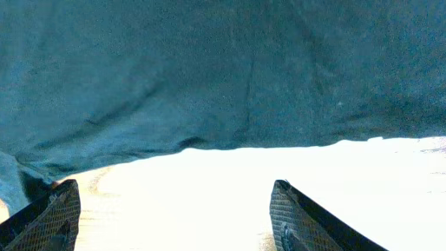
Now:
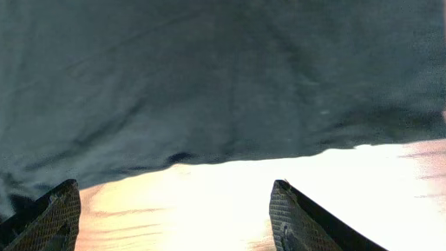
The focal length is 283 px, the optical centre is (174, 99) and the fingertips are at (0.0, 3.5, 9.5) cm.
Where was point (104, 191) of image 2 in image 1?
[114, 171]
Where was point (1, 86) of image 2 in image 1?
[18, 63]
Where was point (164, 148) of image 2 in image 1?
[177, 132]
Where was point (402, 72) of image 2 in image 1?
[422, 67]
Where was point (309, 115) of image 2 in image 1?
[324, 106]
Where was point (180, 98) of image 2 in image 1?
[196, 83]
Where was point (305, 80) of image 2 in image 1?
[323, 71]
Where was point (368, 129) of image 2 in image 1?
[382, 122]
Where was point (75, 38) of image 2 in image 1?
[96, 19]
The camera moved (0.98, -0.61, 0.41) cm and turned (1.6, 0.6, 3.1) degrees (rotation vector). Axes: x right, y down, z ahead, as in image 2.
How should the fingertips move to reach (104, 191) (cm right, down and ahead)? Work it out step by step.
Same point in image 1: (114, 171)
Lens distortion: small
With the camera's turn undone = (114, 171) rotated by (-1.6, -0.6, -3.1) degrees = (115, 183)
Shift in x = 115 − 104 = 11 px
Pixels from centre = 115 − 174 = -59 px
Depth = (focal length × move right − pixels from centre × move ahead) ÷ shift = (283 × 0.98 − (-59) × 0.41) ÷ 11 = (277.34 − (-24.19)) ÷ 11 = 301.53 ÷ 11 = 27.4 cm
Right of the camera = (x − centre x) × depth ÷ focal length = (104 − 174) × 27.4 ÷ 283 = -6.8 cm
Down from the camera = (y − centre y) × depth ÷ focal length = (191 − 99) × 27.4 ÷ 283 = 8.9 cm
From the fingertips = (right, down, depth) − fingertips = (-6.8, 8.9, 27.4) − (0.0, 3.5, 9.5) = (-6.8, 5.4, 17.9) cm
Between the fingers? no
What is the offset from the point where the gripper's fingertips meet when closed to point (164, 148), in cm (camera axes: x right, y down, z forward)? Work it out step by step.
Same point in image 1: (177, 132)
Lens distortion: small
With the camera's turn undone = (177, 132) rotated by (-1.6, -0.6, -3.1) degrees = (176, 140)
Shift in x = 176 − 164 = 12 px
Pixels from centre = 176 − 174 = 2 px
Depth = (focal length × move right − pixels from centre × move ahead) ÷ shift = (283 × 0.98 − 2 × 0.41) ÷ 12 = (277.34 − 0.82) ÷ 12 = 276.52 ÷ 12 = 23.0 cm
Right of the camera = (x − centre x) × depth ÷ focal length = (164 − 174) × 23.0 ÷ 283 = -0.8 cm
Down from the camera = (y − centre y) × depth ÷ focal length = (148 − 99) × 23.0 ÷ 283 = 4.0 cm
From the fingertips = (right, down, depth) − fingertips = (-0.8, 4.0, 23.0) − (0.0, 3.5, 9.5) = (-0.8, 0.5, 13.5) cm
Between the fingers? no
